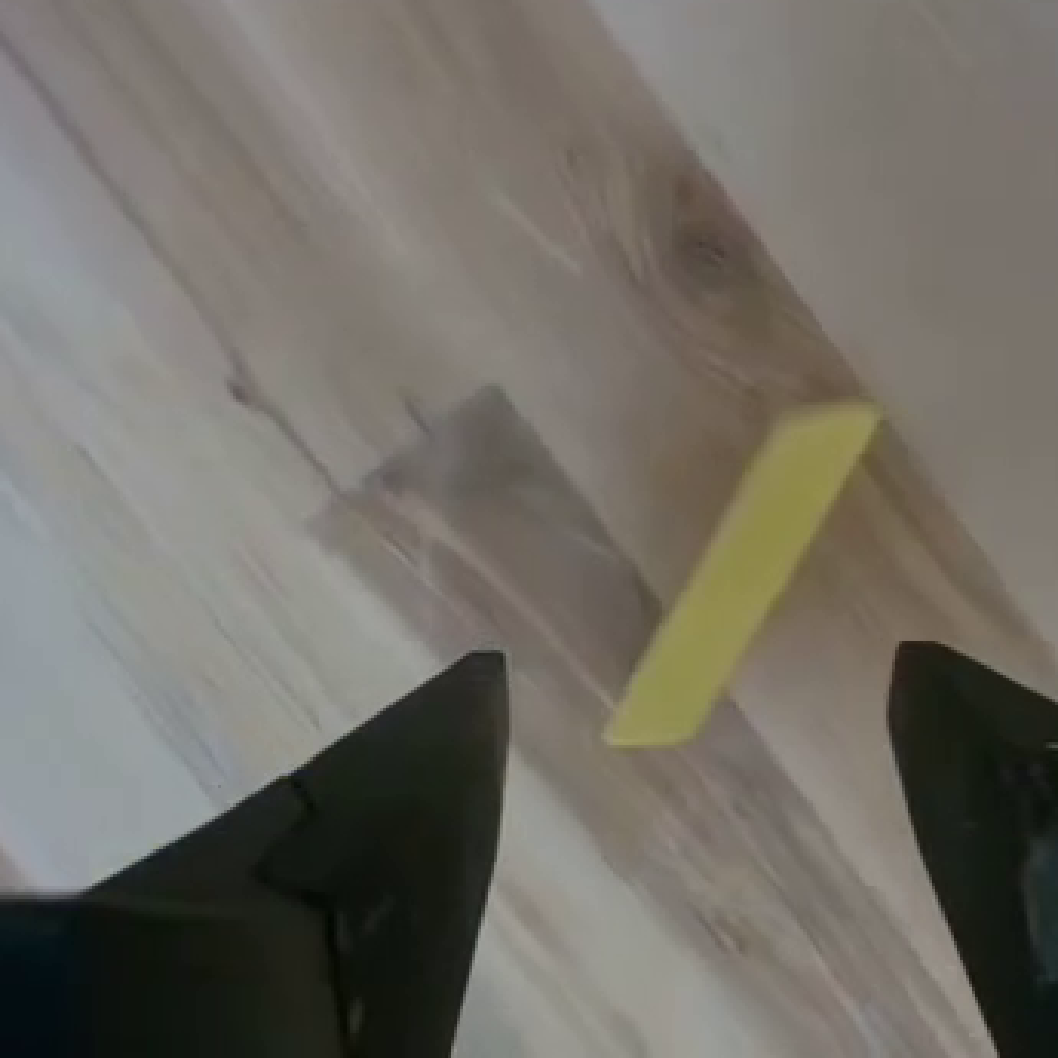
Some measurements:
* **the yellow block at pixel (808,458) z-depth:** 14 centimeters
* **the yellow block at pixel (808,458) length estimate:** 6 centimeters
